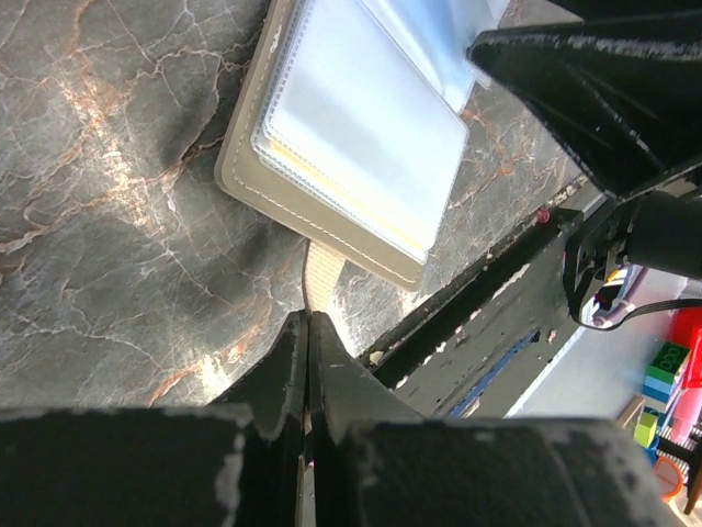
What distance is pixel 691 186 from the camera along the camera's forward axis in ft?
0.573

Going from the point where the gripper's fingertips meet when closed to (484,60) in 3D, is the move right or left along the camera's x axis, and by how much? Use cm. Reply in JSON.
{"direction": "right", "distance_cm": 6.3}

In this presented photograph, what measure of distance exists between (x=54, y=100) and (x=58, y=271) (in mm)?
42

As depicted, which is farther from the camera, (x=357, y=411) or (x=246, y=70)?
(x=246, y=70)

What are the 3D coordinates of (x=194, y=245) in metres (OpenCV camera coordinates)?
(-0.048, -0.006, 0.143)

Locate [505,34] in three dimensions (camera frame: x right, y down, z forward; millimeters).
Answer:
(54, -81, 172)

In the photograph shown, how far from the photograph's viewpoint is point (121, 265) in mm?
128

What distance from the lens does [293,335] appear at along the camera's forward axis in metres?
0.122

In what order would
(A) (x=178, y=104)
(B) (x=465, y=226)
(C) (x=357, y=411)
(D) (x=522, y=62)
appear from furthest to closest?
(B) (x=465, y=226), (D) (x=522, y=62), (A) (x=178, y=104), (C) (x=357, y=411)

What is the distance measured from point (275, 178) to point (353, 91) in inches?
1.64

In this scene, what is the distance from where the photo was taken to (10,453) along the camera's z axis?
3.0 cm

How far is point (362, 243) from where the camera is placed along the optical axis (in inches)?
6.57

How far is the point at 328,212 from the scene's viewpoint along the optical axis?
0.500 ft

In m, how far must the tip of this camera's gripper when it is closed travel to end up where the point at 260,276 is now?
0.028

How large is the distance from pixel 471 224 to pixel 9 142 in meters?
0.206

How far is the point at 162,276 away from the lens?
0.453ft

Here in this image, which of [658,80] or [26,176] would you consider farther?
[658,80]

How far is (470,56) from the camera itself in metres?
0.187

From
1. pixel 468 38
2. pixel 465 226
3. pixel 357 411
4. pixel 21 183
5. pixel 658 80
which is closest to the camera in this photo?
pixel 357 411

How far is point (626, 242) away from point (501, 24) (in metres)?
0.250

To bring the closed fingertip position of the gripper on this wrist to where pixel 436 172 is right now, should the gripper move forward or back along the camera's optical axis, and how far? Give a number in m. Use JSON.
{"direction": "forward", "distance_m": 0.043}

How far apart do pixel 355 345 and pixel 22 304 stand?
0.134 m

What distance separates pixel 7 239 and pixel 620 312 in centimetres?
50.4

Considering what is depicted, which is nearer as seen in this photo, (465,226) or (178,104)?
(178,104)

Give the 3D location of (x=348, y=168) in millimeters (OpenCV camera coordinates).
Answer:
(-1, -31, 155)

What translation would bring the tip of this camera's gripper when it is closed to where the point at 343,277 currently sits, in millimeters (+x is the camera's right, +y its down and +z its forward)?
(10, -13, 46)

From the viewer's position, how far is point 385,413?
0.077 metres
